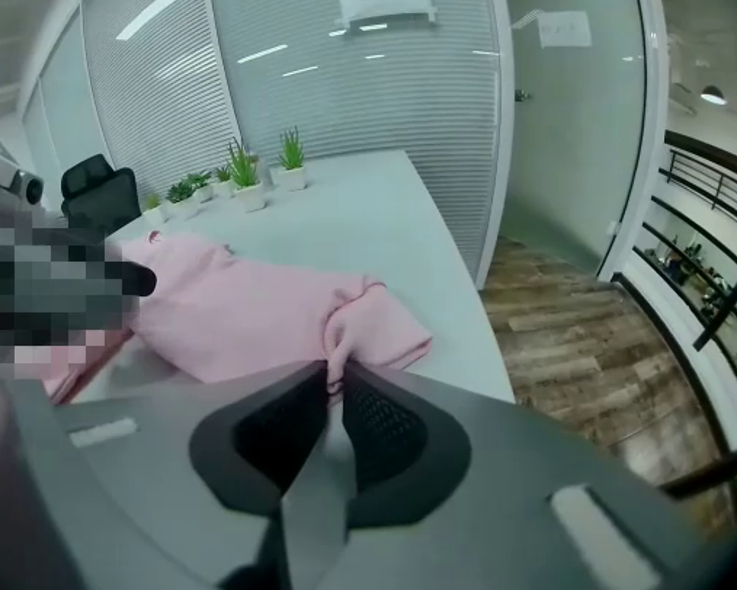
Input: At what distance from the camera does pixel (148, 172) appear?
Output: 0.779 m
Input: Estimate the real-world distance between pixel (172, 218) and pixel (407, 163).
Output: 0.645 m
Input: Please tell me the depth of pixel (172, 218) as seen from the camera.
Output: 0.427 m
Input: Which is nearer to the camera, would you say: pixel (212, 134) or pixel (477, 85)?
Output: Pixel (477, 85)
